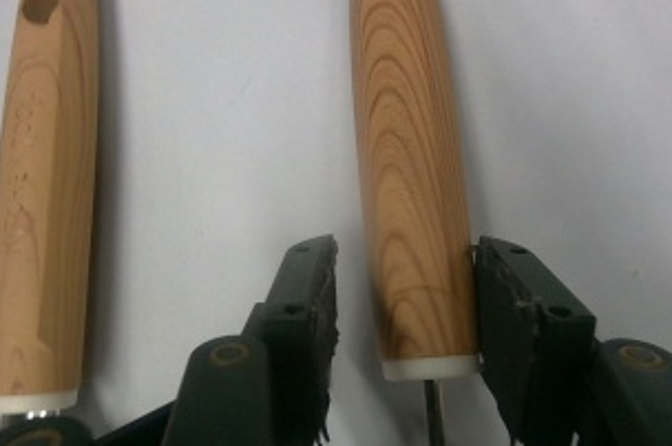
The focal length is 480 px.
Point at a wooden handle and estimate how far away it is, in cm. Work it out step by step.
Location: (414, 179)
Opposite edges: (362, 184), (463, 172)
Size in pixels = sqrt((463 - 362)^2 + (184 - 172)^2) = 102 px
Real size: about 2.5 cm
Depth = focal length * real size / size in pixels = 480 * 2.5 / 102 = 11.8 cm
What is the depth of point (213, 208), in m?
0.13
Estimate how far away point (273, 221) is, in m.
0.13
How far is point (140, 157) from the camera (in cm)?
13.1
